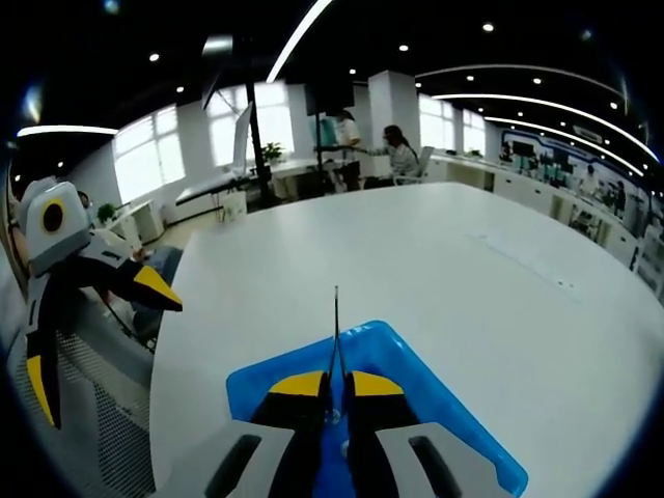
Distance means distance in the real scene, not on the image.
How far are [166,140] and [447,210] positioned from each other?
433.8 centimetres

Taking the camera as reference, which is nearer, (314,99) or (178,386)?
(178,386)

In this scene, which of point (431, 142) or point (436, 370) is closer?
point (436, 370)

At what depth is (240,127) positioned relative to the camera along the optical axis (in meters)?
0.641

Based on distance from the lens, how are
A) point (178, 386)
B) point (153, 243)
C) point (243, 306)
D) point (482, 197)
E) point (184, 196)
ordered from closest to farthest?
1. point (178, 386)
2. point (243, 306)
3. point (184, 196)
4. point (482, 197)
5. point (153, 243)

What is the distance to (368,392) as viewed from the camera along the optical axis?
0.079 m

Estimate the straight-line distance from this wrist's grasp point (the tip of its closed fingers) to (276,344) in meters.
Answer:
0.107

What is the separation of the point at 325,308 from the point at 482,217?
0.525 m

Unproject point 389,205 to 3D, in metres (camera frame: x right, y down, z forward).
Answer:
(0.155, -0.171, 0.589)

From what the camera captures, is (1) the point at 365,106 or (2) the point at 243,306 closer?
(2) the point at 243,306

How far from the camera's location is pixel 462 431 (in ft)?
0.277

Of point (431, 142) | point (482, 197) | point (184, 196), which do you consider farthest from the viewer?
point (431, 142)

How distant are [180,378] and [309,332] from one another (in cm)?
15.4

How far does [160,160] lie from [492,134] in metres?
8.284

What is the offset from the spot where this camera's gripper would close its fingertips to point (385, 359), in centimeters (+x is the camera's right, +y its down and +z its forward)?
(3.5, 1.0, 3.0)

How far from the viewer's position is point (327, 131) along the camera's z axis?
5.129ft

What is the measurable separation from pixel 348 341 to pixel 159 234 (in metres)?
4.116

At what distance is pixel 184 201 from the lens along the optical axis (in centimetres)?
52.1

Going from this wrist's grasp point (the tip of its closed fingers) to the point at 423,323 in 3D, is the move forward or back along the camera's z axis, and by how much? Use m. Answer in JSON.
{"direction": "forward", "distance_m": 0.094}

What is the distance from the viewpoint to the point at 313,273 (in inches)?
12.58

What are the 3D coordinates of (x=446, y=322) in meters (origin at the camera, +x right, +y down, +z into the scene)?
(0.125, 0.062, 0.216)

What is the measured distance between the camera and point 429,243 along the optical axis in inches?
14.89

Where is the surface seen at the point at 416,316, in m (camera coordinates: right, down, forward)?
(0.092, 0.057, 0.229)

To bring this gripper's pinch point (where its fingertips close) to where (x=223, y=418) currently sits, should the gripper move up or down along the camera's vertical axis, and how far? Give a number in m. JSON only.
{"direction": "down", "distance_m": 0.068}

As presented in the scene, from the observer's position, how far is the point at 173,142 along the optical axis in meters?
2.593

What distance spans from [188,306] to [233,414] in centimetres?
22.7

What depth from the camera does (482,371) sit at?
6.06 inches
